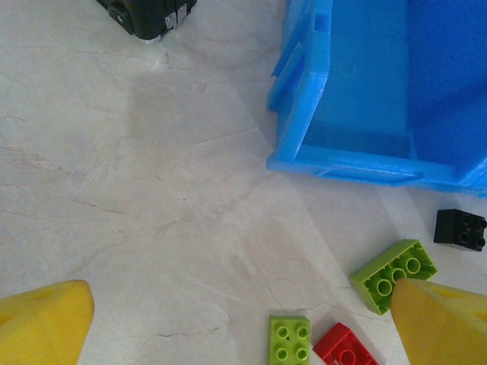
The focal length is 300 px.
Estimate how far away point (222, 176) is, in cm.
25.4
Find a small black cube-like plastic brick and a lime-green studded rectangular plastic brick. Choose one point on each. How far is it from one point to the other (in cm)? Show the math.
Small black cube-like plastic brick: at (459, 227), depth ≈ 26.0 cm
Lime-green studded rectangular plastic brick: at (406, 260), depth ≈ 24.5 cm
Difference across the image ≈ 6.0 cm
Depth difference = 26.0 − 24.5 = 1.5 cm
Distance = √(difference across the image² + depth difference²) = √(6.0² + 1.5²) = 6.2 cm
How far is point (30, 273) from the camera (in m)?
0.222
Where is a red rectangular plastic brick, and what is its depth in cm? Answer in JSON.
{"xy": [340, 347], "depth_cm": 22.9}
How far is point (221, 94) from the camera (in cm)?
26.4
